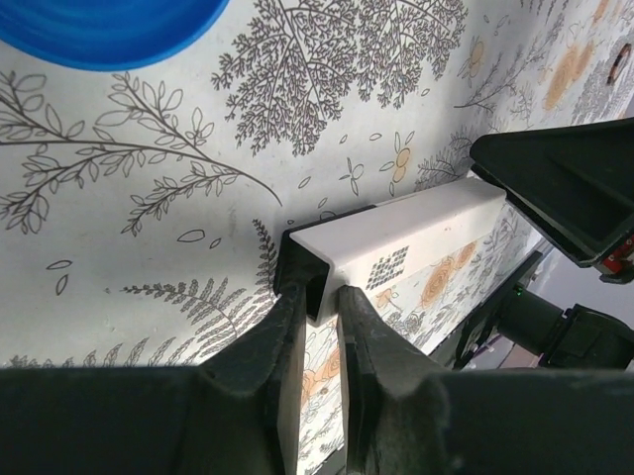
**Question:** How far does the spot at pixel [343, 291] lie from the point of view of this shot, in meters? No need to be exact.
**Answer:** About 0.13 meters

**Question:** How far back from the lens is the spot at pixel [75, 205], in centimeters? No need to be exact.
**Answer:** About 9 centimeters

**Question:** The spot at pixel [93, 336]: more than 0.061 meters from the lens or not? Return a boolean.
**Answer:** True

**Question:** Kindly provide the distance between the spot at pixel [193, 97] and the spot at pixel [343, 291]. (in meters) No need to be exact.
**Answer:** About 0.07 meters

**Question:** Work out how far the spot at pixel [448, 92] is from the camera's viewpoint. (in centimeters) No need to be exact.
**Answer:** About 19 centimeters

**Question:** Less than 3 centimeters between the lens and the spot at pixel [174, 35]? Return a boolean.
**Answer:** False

